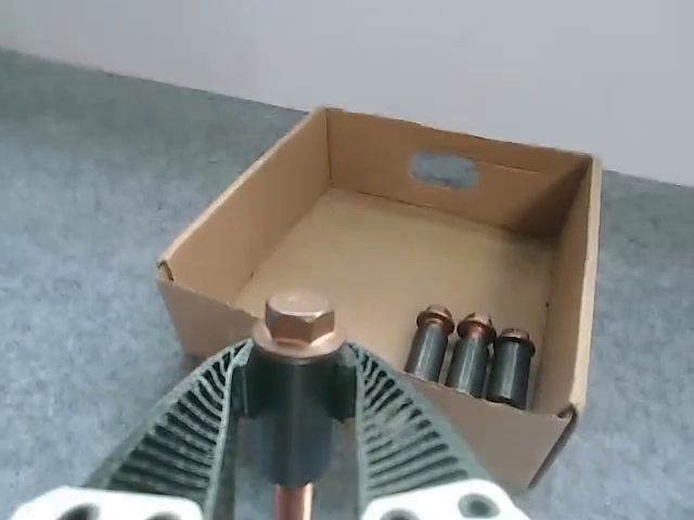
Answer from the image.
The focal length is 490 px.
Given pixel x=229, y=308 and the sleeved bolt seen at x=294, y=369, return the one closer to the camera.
The sleeved bolt seen at x=294, y=369.

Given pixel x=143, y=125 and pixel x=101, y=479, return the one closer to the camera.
Pixel x=101, y=479.

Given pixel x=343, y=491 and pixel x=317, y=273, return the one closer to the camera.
Pixel x=343, y=491.

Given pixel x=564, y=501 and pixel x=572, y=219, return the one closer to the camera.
Pixel x=564, y=501.

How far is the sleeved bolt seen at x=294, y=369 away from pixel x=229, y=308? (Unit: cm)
About 12.0 centimeters.

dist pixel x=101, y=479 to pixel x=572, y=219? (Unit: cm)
About 29.2 centimeters.

